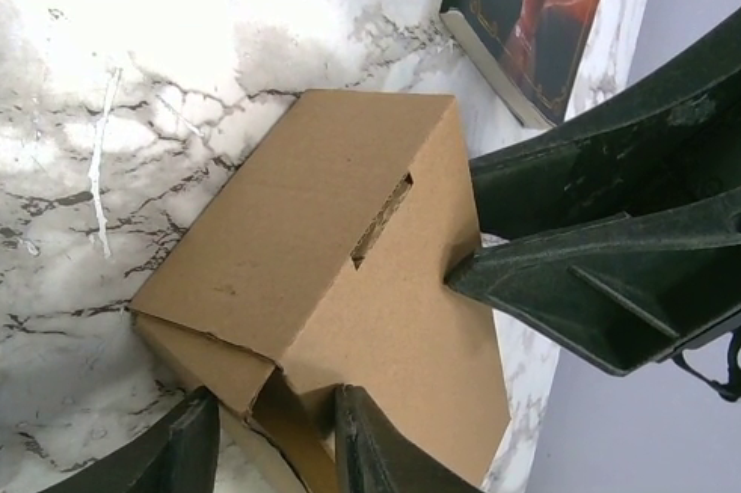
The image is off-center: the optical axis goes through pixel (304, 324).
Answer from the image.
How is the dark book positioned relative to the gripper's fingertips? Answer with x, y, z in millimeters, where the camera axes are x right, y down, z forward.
111, -171, 136
